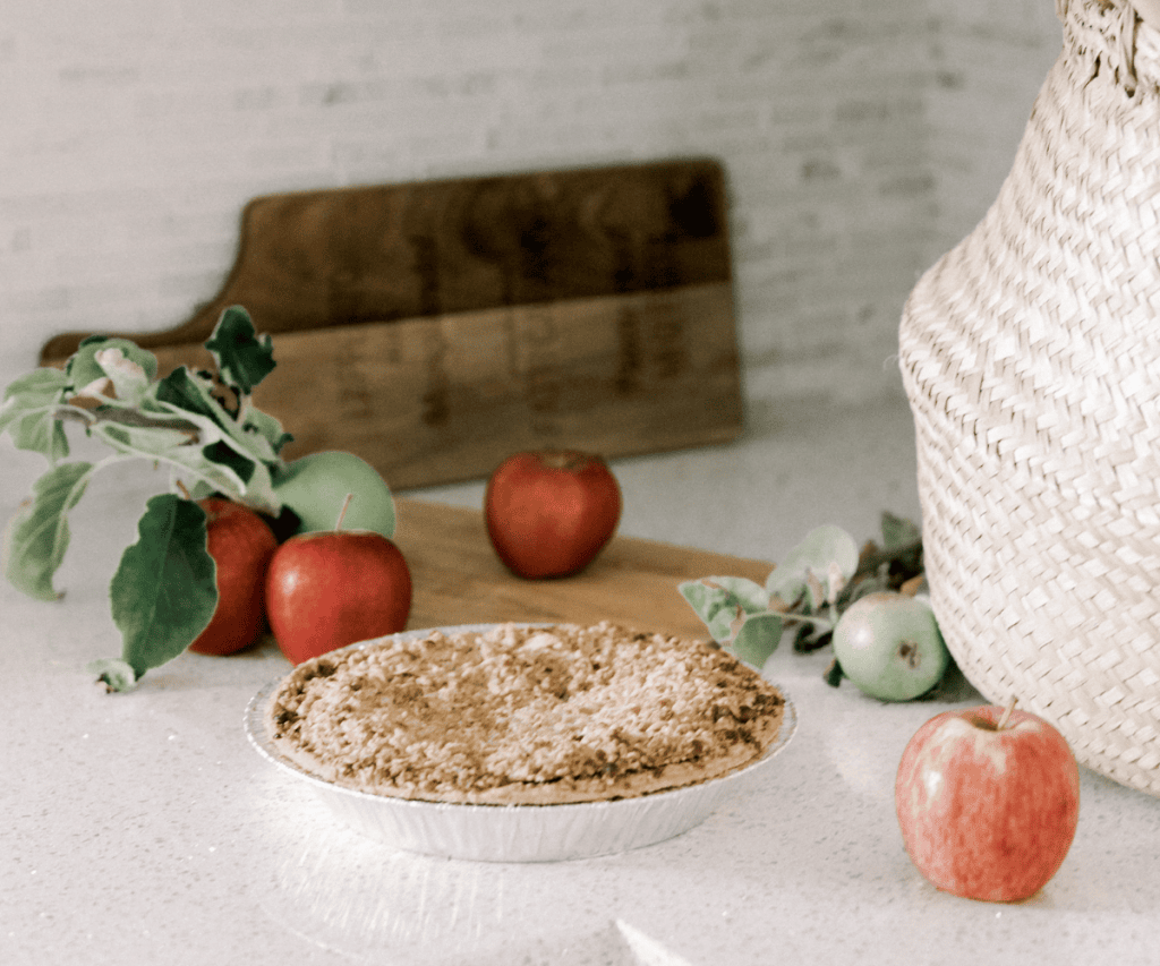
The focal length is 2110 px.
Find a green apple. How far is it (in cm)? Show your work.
Position in the image: (331, 492)
Edges: (273, 475), (393, 510)
Apparent size = √((393 − 273)² + (510 − 475)²) = 125 px
True size ≈ 6.7 cm
Depth = focal length × true size ÷ apparent size = 2110 × 6.7 ÷ 125 = 113.1 cm
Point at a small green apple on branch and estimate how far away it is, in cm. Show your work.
Position in the image: (835, 610)
Edges: (680, 589), (935, 622)
Apparent size = √((935 − 680)² + (622 − 589)²) = 257 px
True size ≈ 12.5 cm
Depth = focal length × true size ÷ apparent size = 2110 × 12.5 ÷ 257 = 102.6 cm
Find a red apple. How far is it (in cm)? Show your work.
Position in the image: (987, 803)
Edges: (975, 708), (999, 900)
Apparent size = √((999 − 975)² + (900 − 708)²) = 193 px
True size ≈ 7.3 cm
Depth = focal length × true size ÷ apparent size = 2110 × 7.3 ÷ 193 = 79.8 cm
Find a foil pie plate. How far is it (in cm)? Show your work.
Position in the image: (514, 820)
Edges: (249, 741), (760, 769)
Apparent size = √((760 − 249)² + (769 − 741)²) = 512 px
True size ≈ 20.1 cm
Depth = focal length × true size ÷ apparent size = 2110 × 20.1 ÷ 512 = 82.8 cm
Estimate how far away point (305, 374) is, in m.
1.679
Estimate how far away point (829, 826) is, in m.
0.878
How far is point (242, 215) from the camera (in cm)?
167.5
